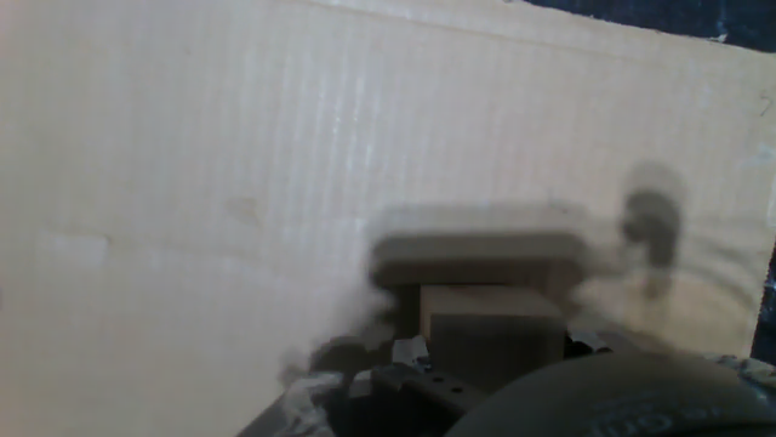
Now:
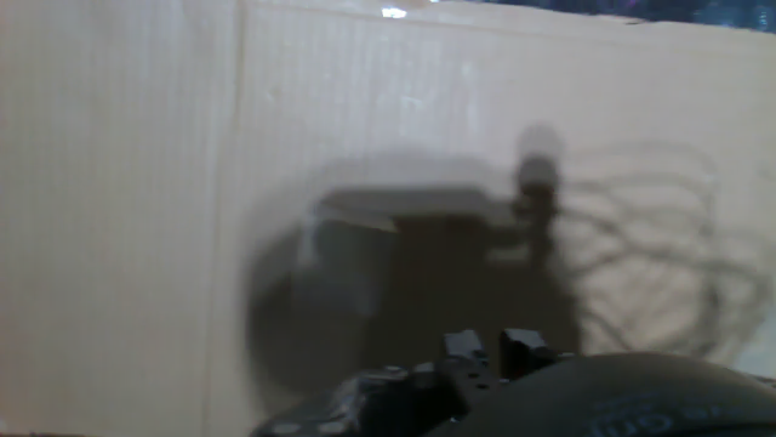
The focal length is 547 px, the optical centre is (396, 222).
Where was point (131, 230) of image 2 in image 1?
out of view
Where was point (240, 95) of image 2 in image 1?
out of view
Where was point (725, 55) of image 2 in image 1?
[498, 36]
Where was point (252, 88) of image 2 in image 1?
out of view
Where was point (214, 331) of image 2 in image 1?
out of view
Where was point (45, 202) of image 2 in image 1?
out of view
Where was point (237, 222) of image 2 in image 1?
out of view
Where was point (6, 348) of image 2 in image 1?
out of view
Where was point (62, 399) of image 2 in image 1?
out of view
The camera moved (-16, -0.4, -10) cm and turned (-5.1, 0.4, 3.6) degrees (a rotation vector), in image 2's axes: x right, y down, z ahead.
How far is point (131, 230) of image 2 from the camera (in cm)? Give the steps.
Match in image 1: out of view, so can't triangulate
Estimated depth: about 32.6 cm
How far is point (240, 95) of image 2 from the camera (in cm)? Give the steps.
Match in image 1: out of view, so can't triangulate
Estimated depth: about 31.5 cm
